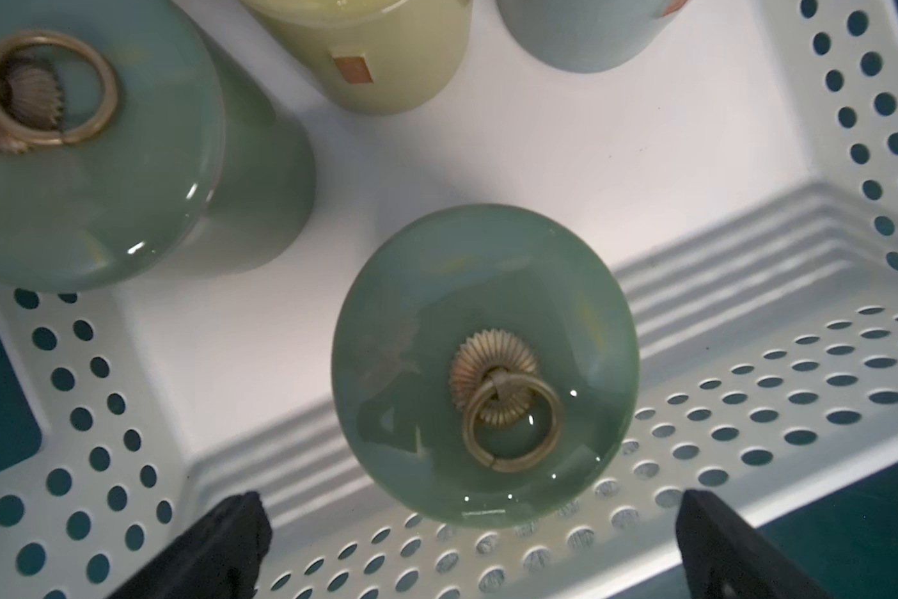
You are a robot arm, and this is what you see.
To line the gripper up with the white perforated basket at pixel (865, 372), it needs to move 0.14 m right.
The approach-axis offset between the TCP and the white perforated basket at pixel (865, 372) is 0.05 m.
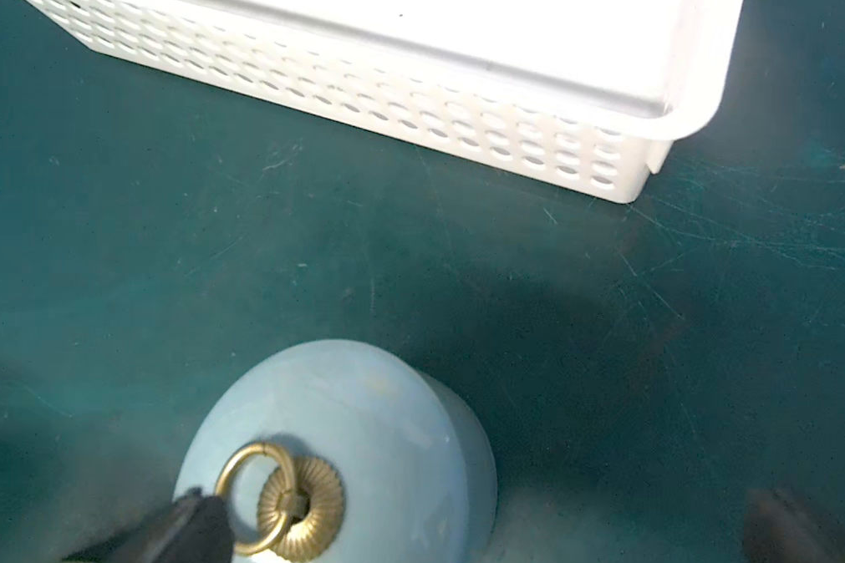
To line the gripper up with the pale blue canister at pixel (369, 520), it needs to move 0.03 m left.
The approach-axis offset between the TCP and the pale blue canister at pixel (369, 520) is 0.03 m.
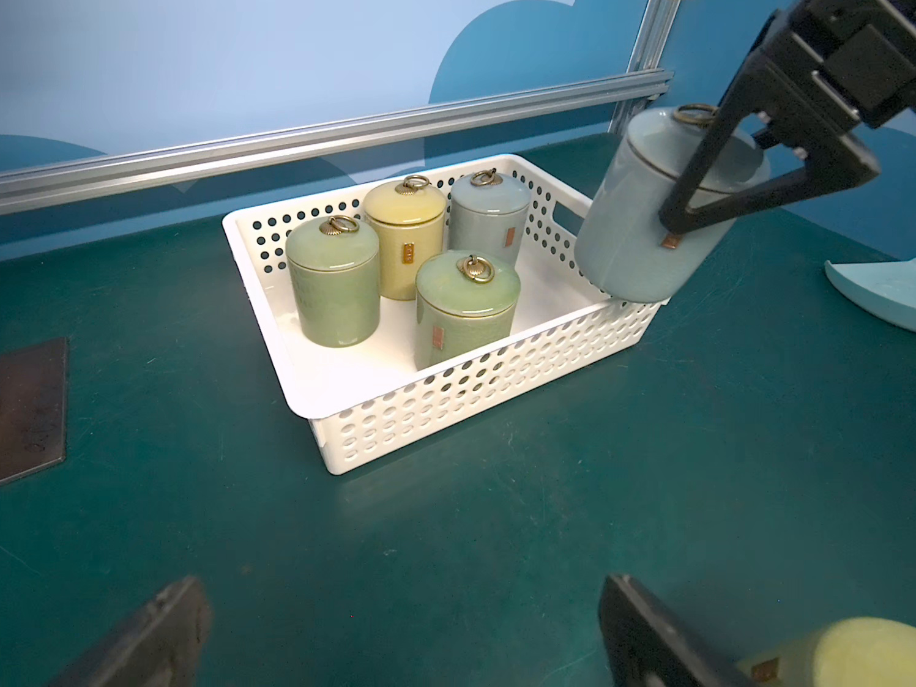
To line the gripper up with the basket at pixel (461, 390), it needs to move 0.04 m right.
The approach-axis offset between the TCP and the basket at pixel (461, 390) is 0.18 m.
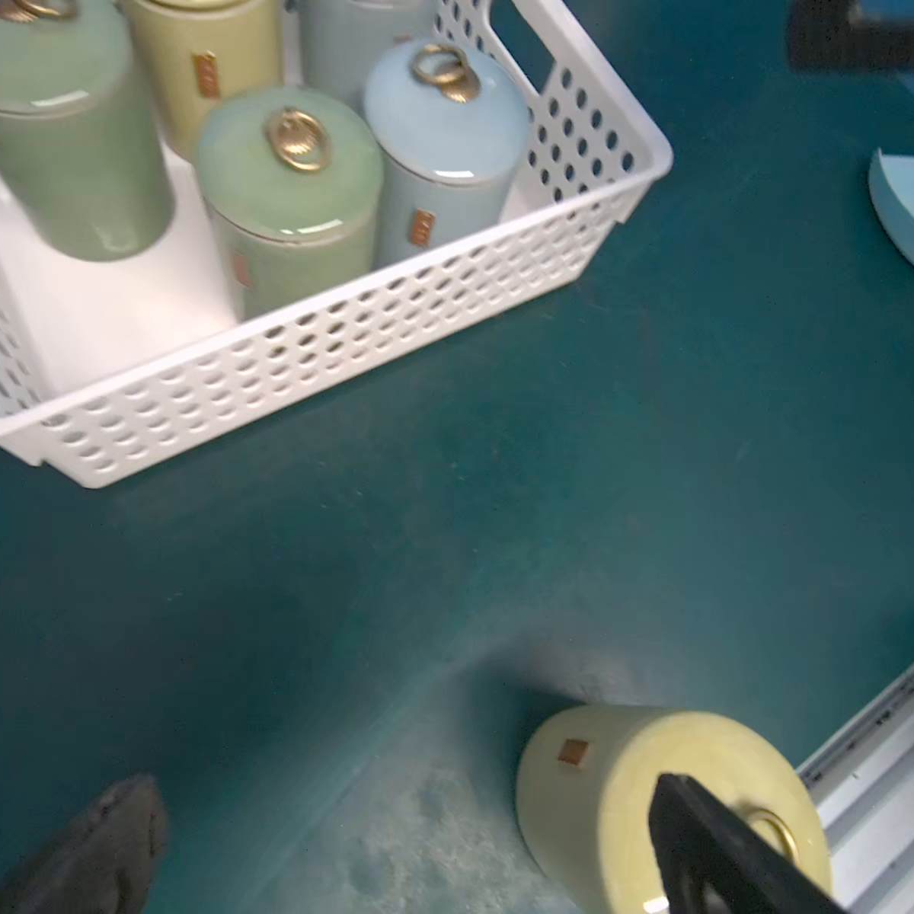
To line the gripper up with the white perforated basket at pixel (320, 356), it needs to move 0.04 m left.
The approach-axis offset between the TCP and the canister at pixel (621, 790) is 0.04 m.
